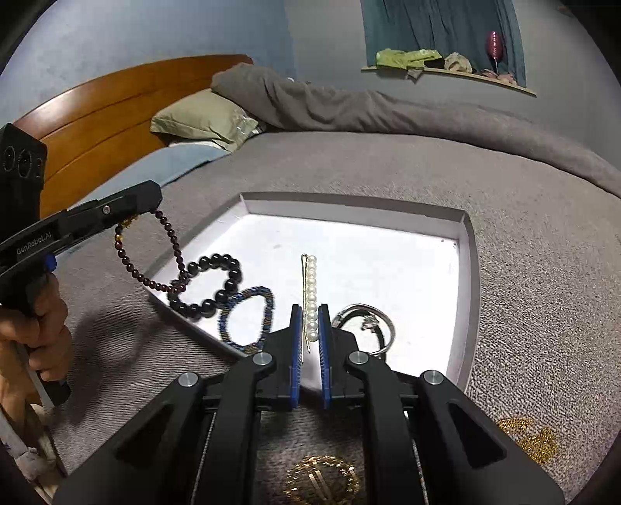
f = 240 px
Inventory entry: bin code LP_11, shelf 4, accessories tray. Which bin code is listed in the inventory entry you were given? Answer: LP_11
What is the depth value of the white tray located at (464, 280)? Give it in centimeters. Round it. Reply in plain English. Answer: About 16cm.
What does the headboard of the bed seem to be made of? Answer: It seems to be made of wood.
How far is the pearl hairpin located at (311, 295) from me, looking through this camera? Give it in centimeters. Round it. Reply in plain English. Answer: I'd say 13cm.
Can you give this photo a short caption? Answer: Sorting jewelry on a bed
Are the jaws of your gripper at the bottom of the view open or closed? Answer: They look nearly closed, with just a narrow gap between them.
